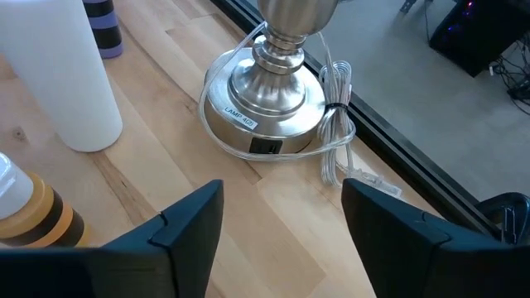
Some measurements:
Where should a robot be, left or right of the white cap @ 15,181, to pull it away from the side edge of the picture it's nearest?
Right.
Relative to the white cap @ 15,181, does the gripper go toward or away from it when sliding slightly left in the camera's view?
Toward.
